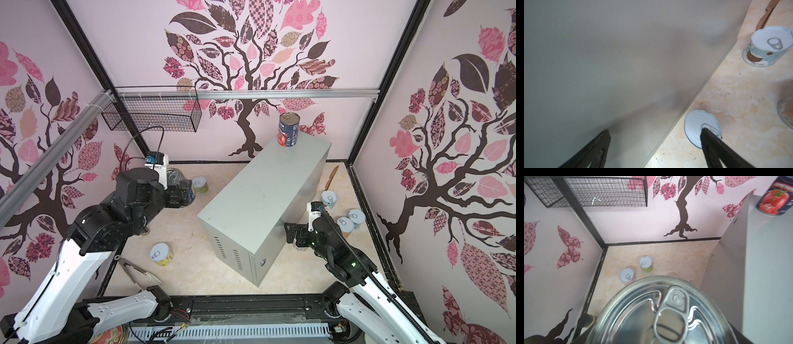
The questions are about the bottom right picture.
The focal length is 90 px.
Quick one: depth of the small brown jar at pixel (586, 320) (centimeters)? Answer in a sentence.
Answer: The small brown jar at pixel (586, 320) appears at a camera distance of 34.2 cm.
If you measured from the camera, would the surface at (617, 216) or the surface at (640, 248) be closer? Answer in a sentence.
Answer: Weighing the surface at (617, 216) against the surface at (640, 248) for camera distance, the nearer is the surface at (617, 216).
Compared with the surface at (560, 214), is the surface at (702, 248) farther from the camera?
Answer: yes
Measure the surface at (640, 248) to the small brown jar at pixel (586, 320), straight line. [centimeters] Answer in a sentence.
Answer: The 3D distance between the surface at (640, 248) and the small brown jar at pixel (586, 320) comes to 44.4 cm.
I need the actual distance from the surface at (590, 248) to the surface at (617, 216), not the on-screen one. [centimeters] Answer in a sentence.
Answer: From the surface at (590, 248) to the surface at (617, 216) it is 25.6 cm.
how far the surface at (702, 248) from the surface at (604, 218)
[centimeters] Answer in a sentence.
Answer: As the crow flies, the surface at (702, 248) to the surface at (604, 218) is 66.6 cm.
